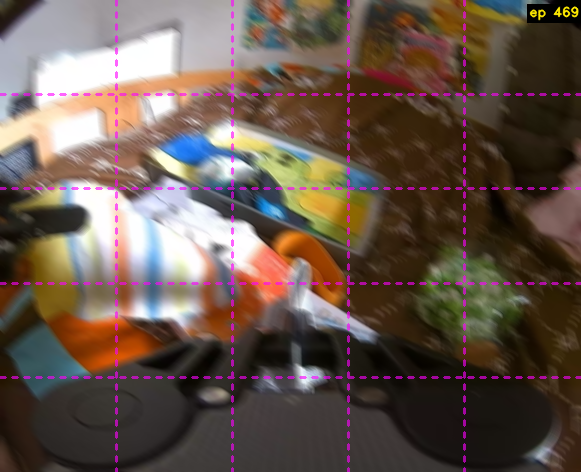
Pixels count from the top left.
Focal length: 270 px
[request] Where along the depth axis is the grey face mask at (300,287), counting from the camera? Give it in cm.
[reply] 14.3
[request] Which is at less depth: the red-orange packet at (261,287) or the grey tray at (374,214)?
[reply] red-orange packet
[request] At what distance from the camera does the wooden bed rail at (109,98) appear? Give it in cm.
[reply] 44.7
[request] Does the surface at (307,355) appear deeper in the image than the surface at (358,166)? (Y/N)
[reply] N.
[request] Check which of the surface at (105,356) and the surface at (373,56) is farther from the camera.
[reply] surface at (373,56)
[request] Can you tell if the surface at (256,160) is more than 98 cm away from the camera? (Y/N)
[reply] N.
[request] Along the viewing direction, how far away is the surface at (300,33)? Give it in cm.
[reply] 88.4
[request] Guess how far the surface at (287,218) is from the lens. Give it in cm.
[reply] 35.7
